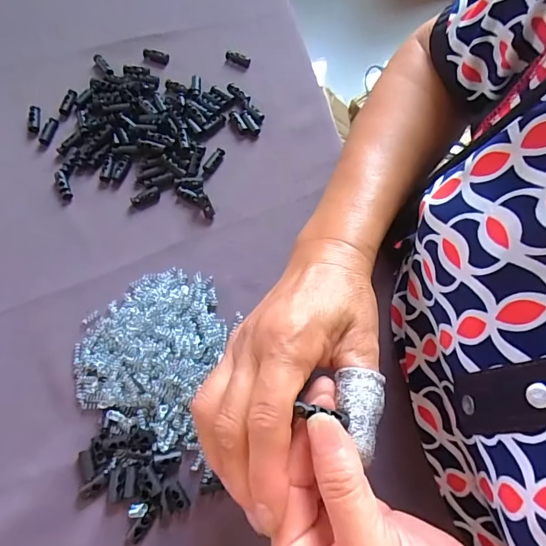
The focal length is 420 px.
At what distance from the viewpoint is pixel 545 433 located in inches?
7.27

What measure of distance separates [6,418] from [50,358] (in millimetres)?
47

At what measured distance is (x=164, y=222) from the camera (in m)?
0.35

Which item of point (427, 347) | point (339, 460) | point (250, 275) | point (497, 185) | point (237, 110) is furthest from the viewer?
point (237, 110)

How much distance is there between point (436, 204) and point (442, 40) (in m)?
0.13

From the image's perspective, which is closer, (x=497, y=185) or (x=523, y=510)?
(x=523, y=510)

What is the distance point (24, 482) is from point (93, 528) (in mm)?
55

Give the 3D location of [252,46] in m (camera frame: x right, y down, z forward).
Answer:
(-0.020, -0.229, 0.422)

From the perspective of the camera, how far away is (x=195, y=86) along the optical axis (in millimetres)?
395

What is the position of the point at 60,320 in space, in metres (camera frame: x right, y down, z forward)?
(-0.163, 0.036, 0.322)

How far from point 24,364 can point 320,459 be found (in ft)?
0.78

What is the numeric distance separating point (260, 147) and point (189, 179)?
0.242ft

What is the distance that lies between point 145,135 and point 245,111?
0.09 metres

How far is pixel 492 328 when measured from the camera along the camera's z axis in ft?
0.68

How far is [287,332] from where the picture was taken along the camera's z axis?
20.1cm

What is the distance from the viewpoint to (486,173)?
0.22 m

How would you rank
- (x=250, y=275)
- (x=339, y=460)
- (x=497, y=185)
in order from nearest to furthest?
(x=339, y=460) < (x=497, y=185) < (x=250, y=275)

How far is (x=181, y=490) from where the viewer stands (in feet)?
0.91

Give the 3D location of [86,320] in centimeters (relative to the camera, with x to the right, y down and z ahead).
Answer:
(-14.0, 3.5, 31.6)

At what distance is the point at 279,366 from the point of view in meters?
0.19

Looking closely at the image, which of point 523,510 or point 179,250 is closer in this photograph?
point 523,510

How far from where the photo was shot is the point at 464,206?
0.23 metres

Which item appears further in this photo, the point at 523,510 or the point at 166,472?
the point at 166,472
